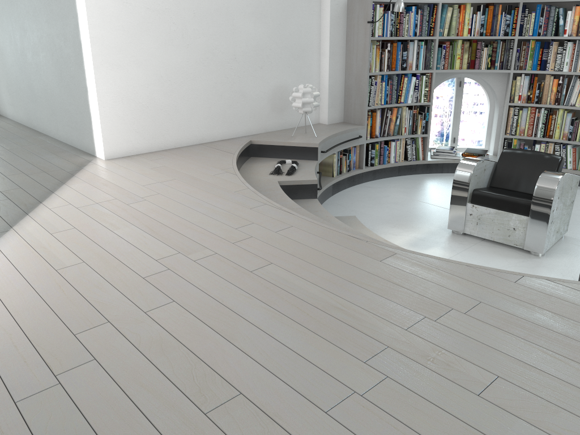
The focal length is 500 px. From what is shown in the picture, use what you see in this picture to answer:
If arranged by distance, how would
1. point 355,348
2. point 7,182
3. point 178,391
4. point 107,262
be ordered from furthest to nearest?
point 7,182, point 107,262, point 355,348, point 178,391

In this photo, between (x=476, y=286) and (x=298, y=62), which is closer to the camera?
(x=476, y=286)

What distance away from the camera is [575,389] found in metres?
1.55

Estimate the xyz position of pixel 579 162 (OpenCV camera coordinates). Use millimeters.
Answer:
(3377, -462, 5853)

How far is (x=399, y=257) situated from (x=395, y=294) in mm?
369

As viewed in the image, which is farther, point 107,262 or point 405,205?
point 405,205

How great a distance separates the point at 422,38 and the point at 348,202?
2160 millimetres

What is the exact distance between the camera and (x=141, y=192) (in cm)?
343

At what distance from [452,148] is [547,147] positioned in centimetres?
110

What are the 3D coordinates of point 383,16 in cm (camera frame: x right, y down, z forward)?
(104, -207, 559)

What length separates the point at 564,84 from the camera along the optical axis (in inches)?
227

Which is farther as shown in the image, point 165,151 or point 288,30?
point 288,30

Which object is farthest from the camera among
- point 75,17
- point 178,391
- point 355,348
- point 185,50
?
point 185,50

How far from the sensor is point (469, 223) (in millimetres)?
4387

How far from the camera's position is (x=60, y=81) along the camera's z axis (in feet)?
15.3

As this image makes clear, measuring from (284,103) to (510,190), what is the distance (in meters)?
2.47

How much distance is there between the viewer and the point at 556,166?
429 centimetres

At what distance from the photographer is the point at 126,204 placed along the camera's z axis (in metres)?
3.19

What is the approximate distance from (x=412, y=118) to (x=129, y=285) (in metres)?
4.76

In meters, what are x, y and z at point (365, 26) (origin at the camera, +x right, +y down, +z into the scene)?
(0.82, -1.91, 5.47)

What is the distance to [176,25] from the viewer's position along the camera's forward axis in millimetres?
4435

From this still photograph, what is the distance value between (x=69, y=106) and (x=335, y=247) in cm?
327

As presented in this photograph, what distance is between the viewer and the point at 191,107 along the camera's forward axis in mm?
4734
